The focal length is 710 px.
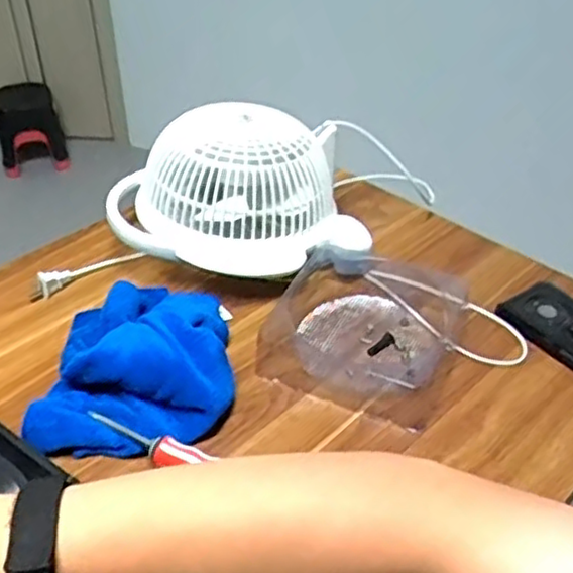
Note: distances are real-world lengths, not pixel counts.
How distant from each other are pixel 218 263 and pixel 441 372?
0.252 metres

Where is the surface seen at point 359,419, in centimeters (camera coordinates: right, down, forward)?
(6.5, 11.8, 63.7)

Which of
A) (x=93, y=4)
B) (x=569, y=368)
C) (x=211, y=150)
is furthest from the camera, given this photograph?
(x=93, y=4)

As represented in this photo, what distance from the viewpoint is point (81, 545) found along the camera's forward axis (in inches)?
13.33

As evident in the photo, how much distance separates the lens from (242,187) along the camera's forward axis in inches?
28.99

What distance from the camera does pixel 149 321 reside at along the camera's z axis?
631mm

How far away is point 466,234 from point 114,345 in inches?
18.68

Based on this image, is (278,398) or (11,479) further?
(278,398)

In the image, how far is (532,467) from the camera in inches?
23.52

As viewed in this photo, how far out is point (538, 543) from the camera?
1.002ft

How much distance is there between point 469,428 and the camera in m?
0.631

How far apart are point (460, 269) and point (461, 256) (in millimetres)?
19

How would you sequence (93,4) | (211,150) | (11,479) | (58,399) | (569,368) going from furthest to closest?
(93,4) > (211,150) > (569,368) > (58,399) > (11,479)

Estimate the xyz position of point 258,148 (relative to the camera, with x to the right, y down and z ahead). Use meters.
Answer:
(-0.029, -0.146, 0.756)

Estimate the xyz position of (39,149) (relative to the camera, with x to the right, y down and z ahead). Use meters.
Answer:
(-0.950, -0.527, 2.746)

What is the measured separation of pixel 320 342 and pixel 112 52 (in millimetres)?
2332

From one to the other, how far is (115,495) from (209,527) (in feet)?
0.167

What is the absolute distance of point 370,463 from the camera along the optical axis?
350 mm

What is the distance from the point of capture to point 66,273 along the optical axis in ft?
2.558

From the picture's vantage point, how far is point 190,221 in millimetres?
751

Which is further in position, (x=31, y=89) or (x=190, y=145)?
(x=31, y=89)

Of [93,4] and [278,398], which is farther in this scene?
[93,4]

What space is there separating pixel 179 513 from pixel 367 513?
90mm
